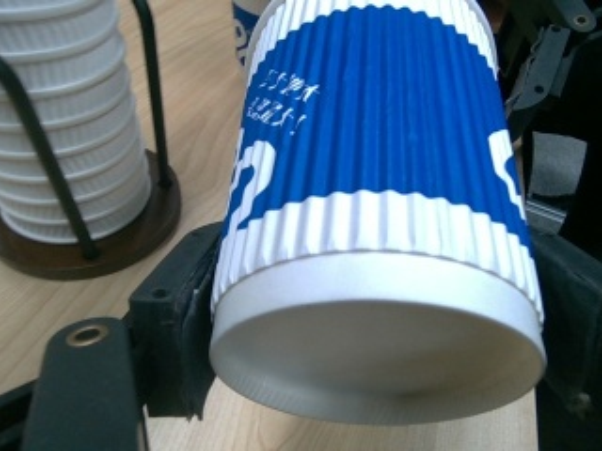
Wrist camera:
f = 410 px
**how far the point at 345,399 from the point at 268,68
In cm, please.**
7.0 cm

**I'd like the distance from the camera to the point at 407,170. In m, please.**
0.059 m

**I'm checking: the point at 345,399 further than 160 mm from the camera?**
no

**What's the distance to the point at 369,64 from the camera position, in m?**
0.070 m

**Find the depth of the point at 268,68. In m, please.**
0.080 m

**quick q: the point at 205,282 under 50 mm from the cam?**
no

